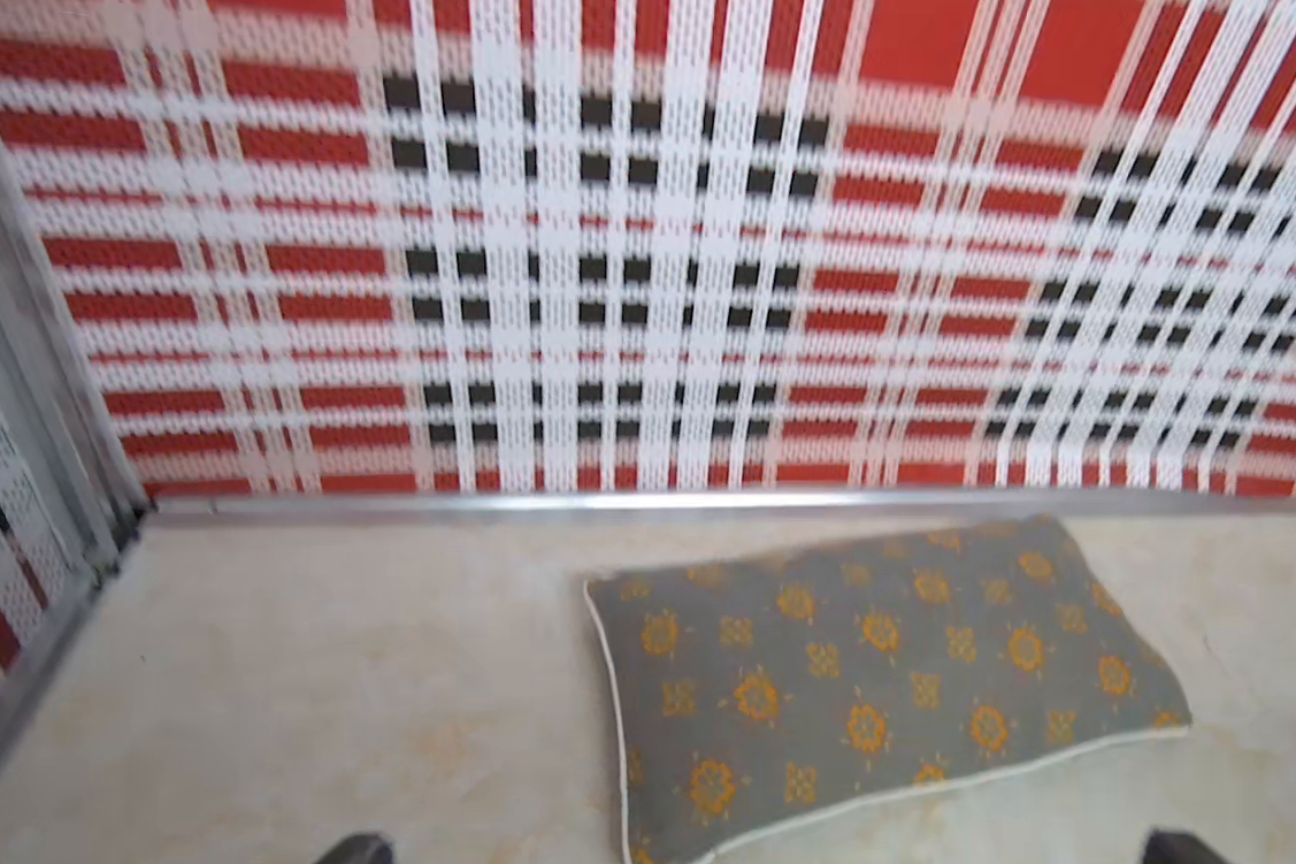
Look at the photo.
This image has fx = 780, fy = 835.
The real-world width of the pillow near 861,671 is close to 5.9in.
